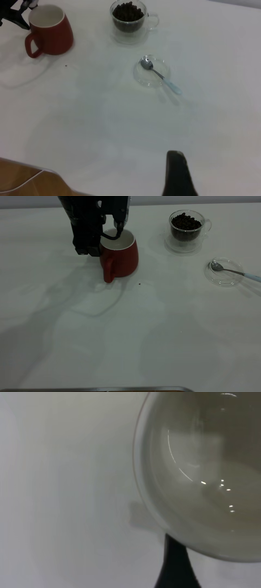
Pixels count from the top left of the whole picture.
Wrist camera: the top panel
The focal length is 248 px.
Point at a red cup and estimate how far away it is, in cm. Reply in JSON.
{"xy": [48, 30], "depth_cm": 53.2}
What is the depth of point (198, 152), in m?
0.479
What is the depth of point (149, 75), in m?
0.575
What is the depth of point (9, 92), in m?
0.548
